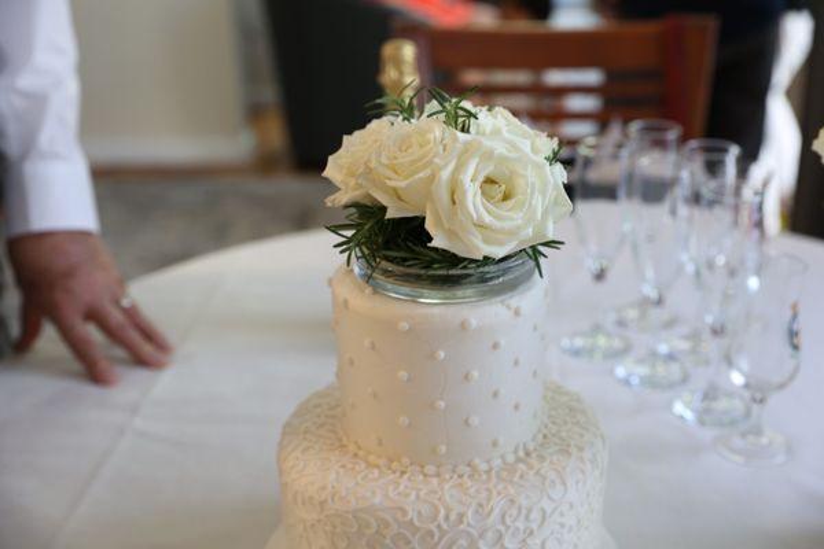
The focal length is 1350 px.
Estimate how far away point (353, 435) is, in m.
0.895
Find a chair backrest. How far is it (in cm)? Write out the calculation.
Pixel: (577, 70)
Edge pixels: (420, 62), (709, 76)
Span in the image = sqrt((709 - 420)^2 + (76 - 62)^2) = 289 px
Actual span: about 37.7 cm
Depth = focal length * actual span / span in the image = 1350 * 37.7 / 289 = 176.1 cm
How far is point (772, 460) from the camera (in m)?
1.042
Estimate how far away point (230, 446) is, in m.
1.088
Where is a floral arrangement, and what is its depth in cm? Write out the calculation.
Pixel: (447, 185)
Edge pixels: (323, 174), (565, 191)
Span in the image = sqrt((565 - 323)^2 + (191 - 174)^2) = 243 px
Actual span: about 14.6 cm
Depth = focal length * actual span / span in the image = 1350 * 14.6 / 243 = 81.1 cm
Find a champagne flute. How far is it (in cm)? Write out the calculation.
Pixel: (713, 271)
Edge pixels: (713, 139), (713, 424)
Span in the image = 424 - 139 = 285 px
Actual span: about 24.7 cm
Depth = focal length * actual span / span in the image = 1350 * 24.7 / 285 = 117.0 cm
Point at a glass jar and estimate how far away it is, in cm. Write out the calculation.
Pixel: (448, 280)
Edge pixels: (360, 279), (530, 279)
Span in the image = 530 - 360 = 170 px
Actual span: about 10.6 cm
Depth = focal length * actual span / span in the image = 1350 * 10.6 / 170 = 84.2 cm
